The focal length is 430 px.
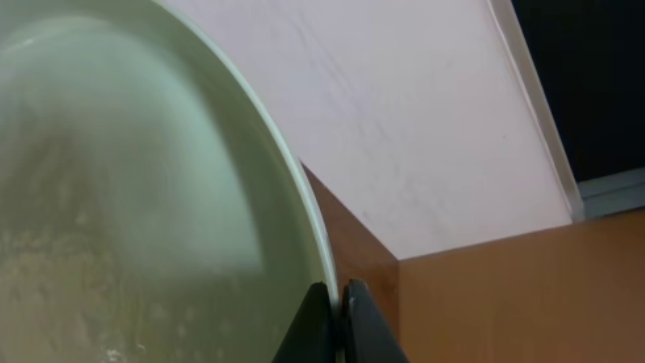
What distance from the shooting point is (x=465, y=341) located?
0.784 metres

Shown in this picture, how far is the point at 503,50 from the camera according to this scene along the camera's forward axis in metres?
0.540

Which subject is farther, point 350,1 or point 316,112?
point 316,112

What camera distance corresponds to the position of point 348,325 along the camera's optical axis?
74 millimetres

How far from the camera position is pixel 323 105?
0.634m

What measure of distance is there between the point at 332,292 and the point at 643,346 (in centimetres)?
76.0

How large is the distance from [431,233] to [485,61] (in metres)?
0.414

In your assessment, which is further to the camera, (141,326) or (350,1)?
(350,1)

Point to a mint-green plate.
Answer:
(108, 188)

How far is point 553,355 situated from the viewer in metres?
0.697

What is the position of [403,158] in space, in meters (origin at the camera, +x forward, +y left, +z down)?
(0.706, -0.134, -0.039)

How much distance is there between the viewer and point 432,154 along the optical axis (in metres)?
0.695

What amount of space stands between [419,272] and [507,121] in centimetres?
41.1

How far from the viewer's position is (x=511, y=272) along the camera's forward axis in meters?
0.812

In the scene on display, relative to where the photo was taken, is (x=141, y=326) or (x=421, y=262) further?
(x=421, y=262)

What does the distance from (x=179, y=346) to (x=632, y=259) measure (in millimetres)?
821

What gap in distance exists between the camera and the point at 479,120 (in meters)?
0.630

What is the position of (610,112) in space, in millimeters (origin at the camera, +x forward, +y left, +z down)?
(659, -454, -109)
